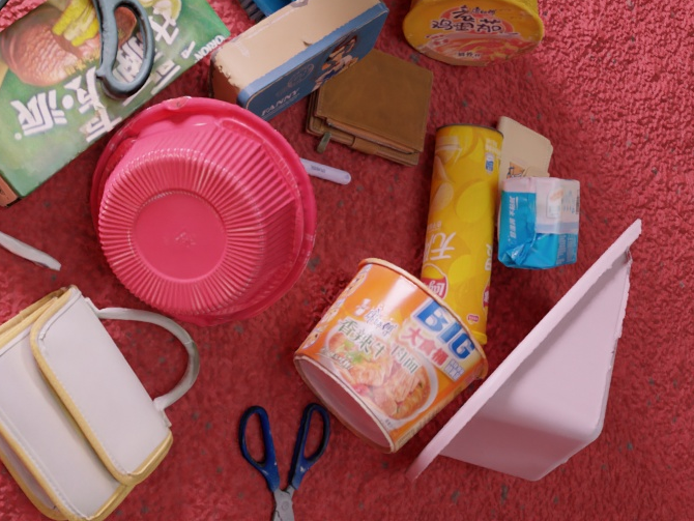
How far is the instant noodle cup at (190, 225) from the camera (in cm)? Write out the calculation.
Edge pixels: (203, 97), (203, 325)
Actual span ≈ 18.0 cm
Span in pixels = 325 − 97 = 228 px
Focal length ≈ 950 px
Distance = focal length × actual span ÷ span in pixels = 950 × 18.0 ÷ 228 = 75.0 cm
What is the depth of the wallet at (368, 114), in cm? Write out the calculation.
Edge pixels: (310, 96), (428, 114)
Actual span ≈ 11.9 cm
Span in pixels = √((428 − 310)² + (114 − 96)²) = 119 px
Distance = focal length × actual span ÷ span in pixels = 950 × 11.9 ÷ 119 = 95.0 cm
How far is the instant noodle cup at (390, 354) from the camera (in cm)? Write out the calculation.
Edge pixels: (362, 260), (480, 377)
Actual span ≈ 14.9 cm
Span in pixels = √((480 − 362)² + (377 − 260)²) = 166 px
Distance = focal length × actual span ÷ span in pixels = 950 × 14.9 ÷ 166 = 85.3 cm
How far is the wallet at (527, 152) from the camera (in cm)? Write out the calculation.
Edge pixels: (503, 115), (503, 181)
Actual span ≈ 7.1 cm
Span in pixels = 181 − 115 = 66 px
Distance = focal length × actual span ÷ span in pixels = 950 × 7.1 ÷ 66 = 102.2 cm
